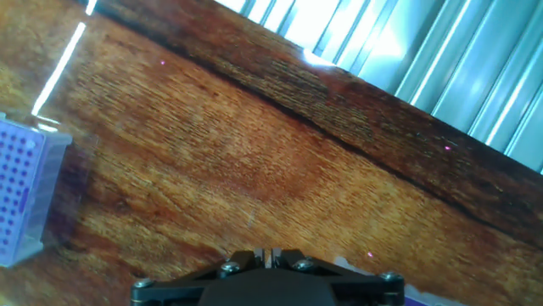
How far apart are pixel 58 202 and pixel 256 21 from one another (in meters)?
0.264

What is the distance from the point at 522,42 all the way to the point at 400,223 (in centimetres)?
20.5

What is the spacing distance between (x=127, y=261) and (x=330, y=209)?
8.14 inches

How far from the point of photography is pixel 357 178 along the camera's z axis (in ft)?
1.215

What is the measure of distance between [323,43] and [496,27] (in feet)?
0.538

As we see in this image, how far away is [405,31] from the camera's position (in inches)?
14.47

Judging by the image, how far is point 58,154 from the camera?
0.368 m

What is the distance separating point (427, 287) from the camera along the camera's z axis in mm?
370

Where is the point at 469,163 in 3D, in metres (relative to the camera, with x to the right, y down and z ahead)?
(0.186, 0.013, 0.366)

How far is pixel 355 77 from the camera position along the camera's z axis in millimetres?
369

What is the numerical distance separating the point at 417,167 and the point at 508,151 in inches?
3.43

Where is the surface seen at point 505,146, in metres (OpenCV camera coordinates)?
(0.220, -0.003, 0.366)

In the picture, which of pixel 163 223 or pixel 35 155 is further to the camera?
pixel 163 223

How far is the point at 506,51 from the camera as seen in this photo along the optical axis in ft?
1.195

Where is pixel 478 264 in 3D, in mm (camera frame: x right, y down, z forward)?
(196, 110, 368)

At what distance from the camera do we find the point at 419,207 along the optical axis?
0.369 metres

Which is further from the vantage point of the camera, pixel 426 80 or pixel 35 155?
pixel 426 80

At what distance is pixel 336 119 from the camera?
1.213 ft

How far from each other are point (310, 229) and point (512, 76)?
0.241m

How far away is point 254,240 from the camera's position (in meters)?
0.376
